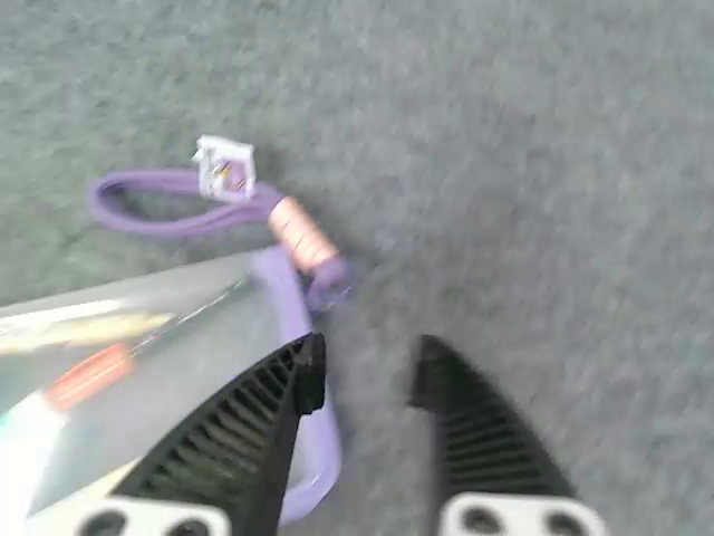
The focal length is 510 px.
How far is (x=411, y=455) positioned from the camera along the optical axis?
25.1 centimetres

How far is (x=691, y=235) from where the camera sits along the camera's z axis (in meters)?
0.287

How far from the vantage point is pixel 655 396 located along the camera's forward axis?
0.879 ft

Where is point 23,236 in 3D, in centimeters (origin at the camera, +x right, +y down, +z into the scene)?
(-16.1, -1.4, 25.0)

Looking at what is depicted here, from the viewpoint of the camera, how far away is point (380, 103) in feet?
0.930

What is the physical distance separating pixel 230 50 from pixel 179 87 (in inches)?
1.39

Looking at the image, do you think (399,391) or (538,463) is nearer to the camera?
(538,463)

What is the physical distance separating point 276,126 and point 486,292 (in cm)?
14.4

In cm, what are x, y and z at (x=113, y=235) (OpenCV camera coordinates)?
(-12.0, -1.5, 25.6)

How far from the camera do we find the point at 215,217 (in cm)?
25.4

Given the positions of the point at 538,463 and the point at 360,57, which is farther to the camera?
the point at 360,57

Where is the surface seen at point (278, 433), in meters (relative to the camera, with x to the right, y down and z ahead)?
(-0.014, 0.033, 0.098)

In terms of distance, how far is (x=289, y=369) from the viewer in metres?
0.121

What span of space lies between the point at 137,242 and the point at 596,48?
0.285 metres

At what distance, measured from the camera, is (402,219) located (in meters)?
0.272

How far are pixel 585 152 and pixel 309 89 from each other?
0.527ft

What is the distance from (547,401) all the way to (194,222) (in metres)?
0.201

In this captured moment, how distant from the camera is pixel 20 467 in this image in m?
0.226

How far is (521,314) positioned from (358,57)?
0.552ft

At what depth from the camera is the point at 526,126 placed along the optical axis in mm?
291

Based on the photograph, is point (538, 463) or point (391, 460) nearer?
point (538, 463)
